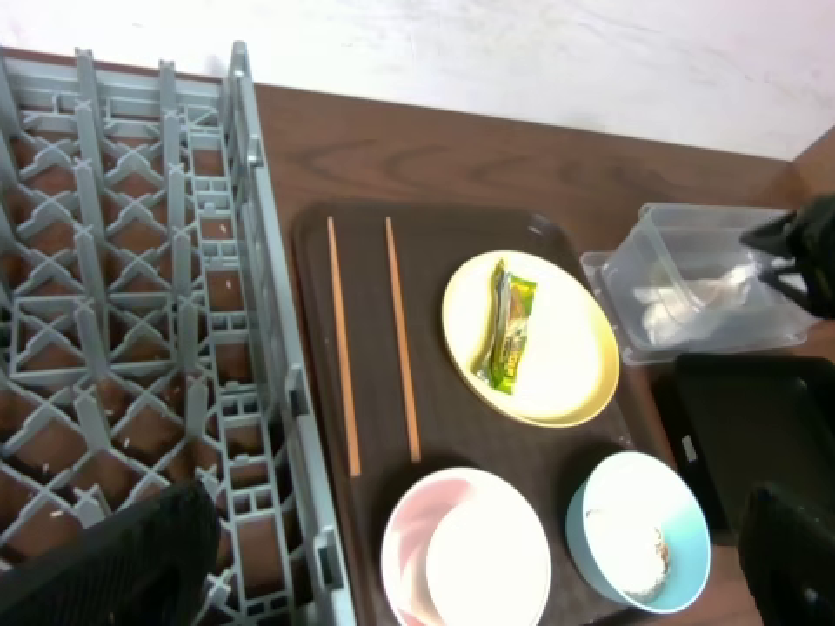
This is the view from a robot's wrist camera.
Left or right of the claw is the chopstick @ 394,272?
Left for the chopstick @ 394,272.
Teleop check — nudging the hand 20 inches forward, would it still be short of the chopstick @ 394,272? Reply YES or NO.
NO
